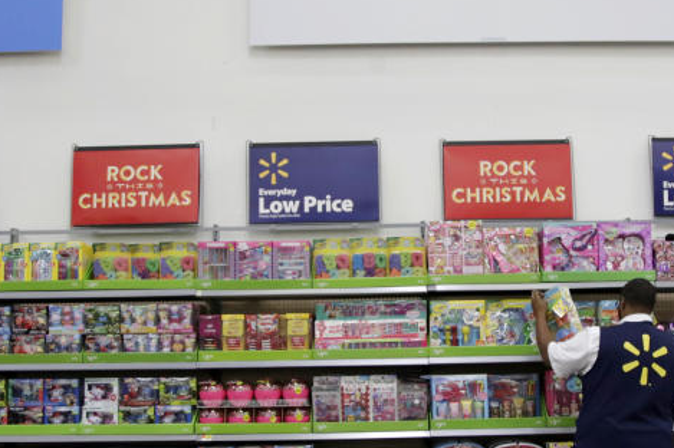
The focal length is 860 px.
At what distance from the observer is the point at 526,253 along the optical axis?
16.1ft

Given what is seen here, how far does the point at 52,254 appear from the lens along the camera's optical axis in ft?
16.9

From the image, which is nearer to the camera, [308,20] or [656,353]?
[656,353]

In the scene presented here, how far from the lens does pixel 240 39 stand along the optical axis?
565 cm

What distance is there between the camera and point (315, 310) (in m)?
5.09

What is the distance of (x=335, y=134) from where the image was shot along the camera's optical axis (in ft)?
18.1

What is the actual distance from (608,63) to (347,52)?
1.72 meters

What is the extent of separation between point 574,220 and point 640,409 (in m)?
1.65

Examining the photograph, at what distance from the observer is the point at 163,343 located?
4.96 m

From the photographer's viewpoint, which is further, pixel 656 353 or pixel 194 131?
pixel 194 131

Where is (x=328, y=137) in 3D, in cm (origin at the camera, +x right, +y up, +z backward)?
(-5, 56, -553)

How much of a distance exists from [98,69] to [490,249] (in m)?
2.83

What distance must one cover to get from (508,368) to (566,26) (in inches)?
87.4

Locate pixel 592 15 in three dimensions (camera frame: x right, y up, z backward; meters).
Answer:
(1.66, 1.36, -5.45)

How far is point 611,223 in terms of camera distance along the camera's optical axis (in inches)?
193

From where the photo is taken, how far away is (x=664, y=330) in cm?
408

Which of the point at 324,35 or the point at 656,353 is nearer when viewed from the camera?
the point at 656,353

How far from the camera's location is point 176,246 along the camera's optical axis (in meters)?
5.15

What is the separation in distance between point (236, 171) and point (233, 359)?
4.22ft

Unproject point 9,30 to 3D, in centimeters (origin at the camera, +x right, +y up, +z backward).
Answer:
(-212, 126, -573)

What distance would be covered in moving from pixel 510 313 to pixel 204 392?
1780mm
